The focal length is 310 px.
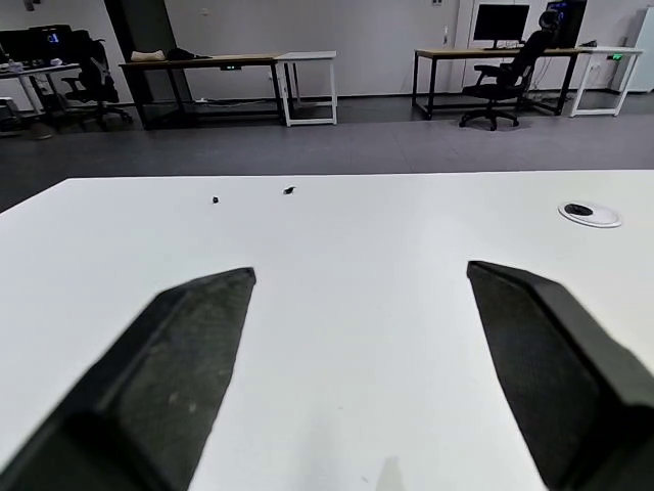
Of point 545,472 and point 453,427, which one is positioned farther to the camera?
point 453,427

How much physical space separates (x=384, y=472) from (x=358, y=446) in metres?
0.018

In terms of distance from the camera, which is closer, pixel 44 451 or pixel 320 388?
pixel 44 451

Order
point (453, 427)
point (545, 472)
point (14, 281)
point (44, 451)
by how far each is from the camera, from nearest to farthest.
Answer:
point (44, 451) < point (545, 472) < point (453, 427) < point (14, 281)

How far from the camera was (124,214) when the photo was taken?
415 mm

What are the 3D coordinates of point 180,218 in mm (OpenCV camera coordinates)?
(-203, -56, 398)

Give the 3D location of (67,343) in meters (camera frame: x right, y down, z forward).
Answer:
(-0.210, 0.063, 0.240)

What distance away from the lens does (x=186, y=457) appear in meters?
0.061

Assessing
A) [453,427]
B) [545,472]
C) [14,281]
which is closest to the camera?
[545,472]

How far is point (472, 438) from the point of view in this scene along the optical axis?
0.167 meters

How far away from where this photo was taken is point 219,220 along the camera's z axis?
0.385 m

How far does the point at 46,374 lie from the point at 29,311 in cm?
9.3

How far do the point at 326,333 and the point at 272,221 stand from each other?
0.627 ft

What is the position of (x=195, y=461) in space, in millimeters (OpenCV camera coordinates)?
(-29, 41, 63)

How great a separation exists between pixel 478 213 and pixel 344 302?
0.221 meters

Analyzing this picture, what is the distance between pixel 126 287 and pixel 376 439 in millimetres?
261

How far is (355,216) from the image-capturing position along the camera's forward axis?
1.222 feet

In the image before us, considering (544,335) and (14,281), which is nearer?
(544,335)

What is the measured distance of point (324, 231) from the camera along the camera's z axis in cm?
34.9

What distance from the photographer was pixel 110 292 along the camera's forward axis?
11.27 inches

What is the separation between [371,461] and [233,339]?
0.120 metres

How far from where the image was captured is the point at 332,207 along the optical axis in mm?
396

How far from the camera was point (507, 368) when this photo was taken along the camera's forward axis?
0.074 metres
